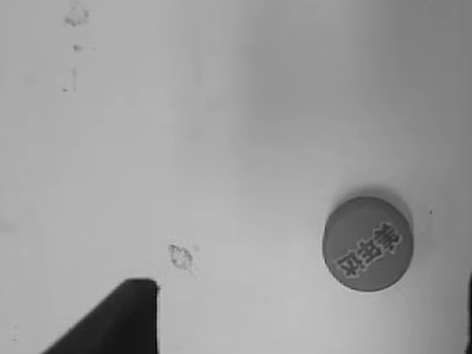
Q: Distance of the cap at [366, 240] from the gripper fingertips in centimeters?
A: 9.4
